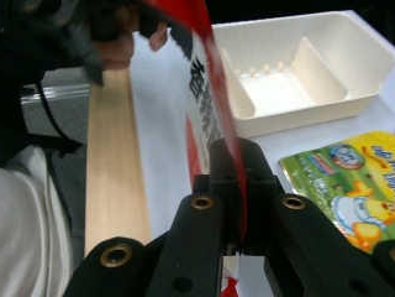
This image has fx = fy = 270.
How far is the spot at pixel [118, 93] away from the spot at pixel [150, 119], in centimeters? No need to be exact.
10cm
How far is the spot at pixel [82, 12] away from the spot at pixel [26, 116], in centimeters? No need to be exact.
135cm
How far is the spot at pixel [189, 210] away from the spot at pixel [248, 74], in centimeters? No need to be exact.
40cm
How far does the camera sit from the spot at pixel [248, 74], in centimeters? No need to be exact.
44cm
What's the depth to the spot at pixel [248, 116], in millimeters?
345mm
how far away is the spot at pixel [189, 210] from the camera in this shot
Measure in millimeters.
69mm
